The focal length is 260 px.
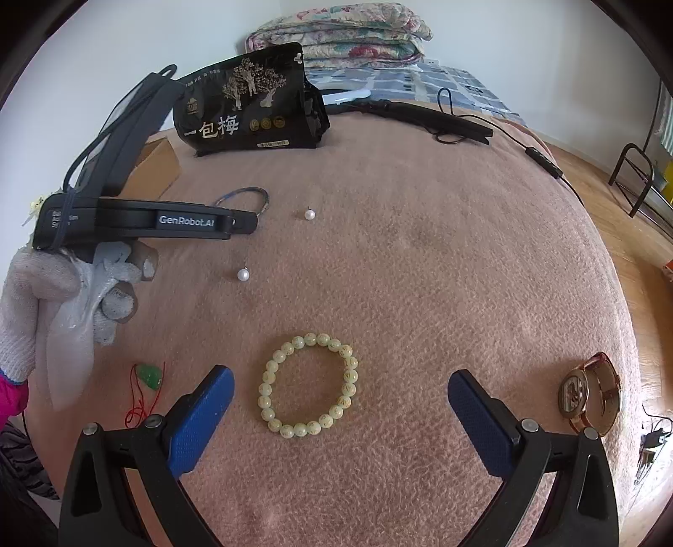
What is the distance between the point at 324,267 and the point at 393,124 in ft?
0.942

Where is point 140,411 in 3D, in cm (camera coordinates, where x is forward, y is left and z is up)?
(13.2, 14.3, -8.6)

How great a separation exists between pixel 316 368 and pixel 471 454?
0.104 meters

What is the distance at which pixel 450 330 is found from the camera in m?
0.149

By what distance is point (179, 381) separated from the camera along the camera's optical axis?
145mm

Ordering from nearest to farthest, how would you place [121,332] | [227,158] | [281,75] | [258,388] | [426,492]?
[426,492] → [258,388] → [121,332] → [281,75] → [227,158]

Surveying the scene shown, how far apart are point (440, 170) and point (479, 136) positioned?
13.0cm

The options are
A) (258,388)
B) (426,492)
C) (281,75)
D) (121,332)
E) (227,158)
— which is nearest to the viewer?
(426,492)

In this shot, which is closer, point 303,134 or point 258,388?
point 258,388

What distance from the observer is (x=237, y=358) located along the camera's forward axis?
151mm

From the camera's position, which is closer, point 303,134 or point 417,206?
point 417,206

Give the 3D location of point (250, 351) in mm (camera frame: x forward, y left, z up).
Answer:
(154, 55, -37)

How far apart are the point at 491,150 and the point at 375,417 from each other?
36.1 cm

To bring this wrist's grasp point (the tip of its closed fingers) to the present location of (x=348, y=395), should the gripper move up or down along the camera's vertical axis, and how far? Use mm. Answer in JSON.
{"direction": "down", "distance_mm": 20}

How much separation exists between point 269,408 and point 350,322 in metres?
0.071

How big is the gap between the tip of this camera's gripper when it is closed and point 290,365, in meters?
0.036

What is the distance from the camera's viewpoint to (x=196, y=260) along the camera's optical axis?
0.201 m

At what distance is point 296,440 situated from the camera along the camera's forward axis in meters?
0.124

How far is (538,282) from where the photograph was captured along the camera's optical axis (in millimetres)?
159

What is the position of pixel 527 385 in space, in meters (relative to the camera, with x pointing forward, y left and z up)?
(0.123, -0.118, -0.058)

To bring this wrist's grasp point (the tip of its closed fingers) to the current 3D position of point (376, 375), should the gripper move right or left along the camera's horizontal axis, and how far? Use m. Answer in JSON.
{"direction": "right", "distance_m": 0.020}

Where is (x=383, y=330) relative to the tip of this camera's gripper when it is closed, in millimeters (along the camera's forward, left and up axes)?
(24, -26, 13)

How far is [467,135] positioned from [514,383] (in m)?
0.334

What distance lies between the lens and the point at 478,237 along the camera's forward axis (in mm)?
186

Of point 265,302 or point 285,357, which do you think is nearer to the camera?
point 285,357

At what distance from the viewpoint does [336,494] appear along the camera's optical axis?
106 mm

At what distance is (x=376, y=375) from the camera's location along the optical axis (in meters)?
0.140
